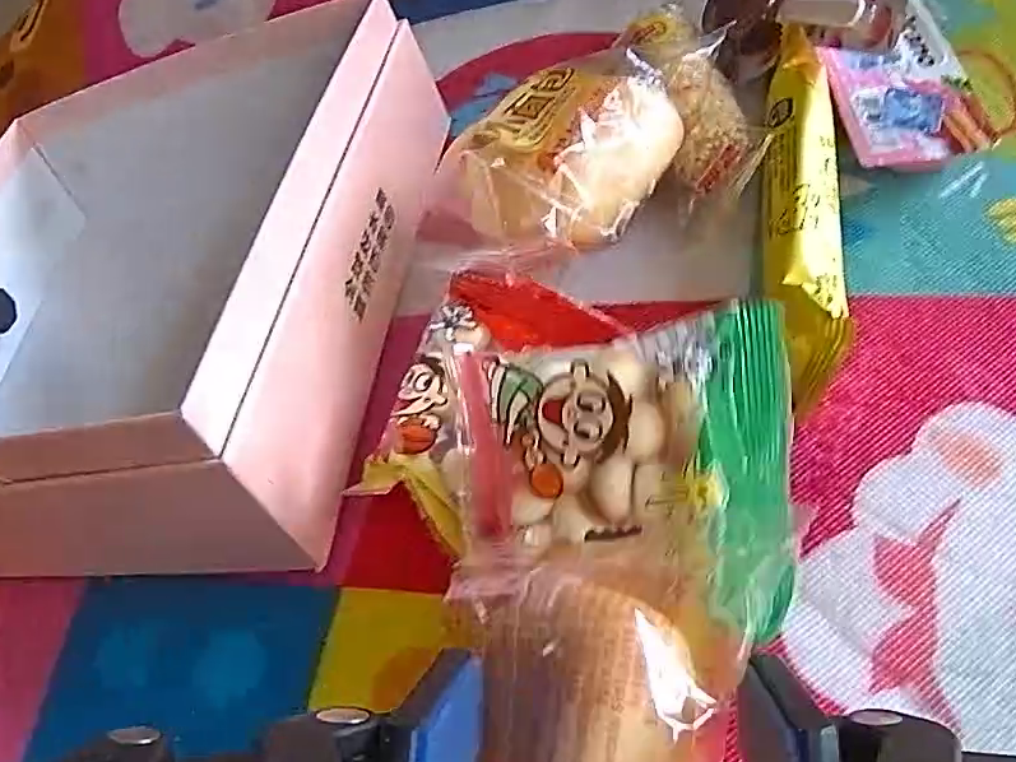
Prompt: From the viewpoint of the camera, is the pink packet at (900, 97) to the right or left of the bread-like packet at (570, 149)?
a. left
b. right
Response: b. right

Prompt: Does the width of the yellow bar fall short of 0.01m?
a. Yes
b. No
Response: b. No

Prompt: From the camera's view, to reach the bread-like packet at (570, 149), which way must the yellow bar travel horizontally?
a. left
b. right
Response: a. left

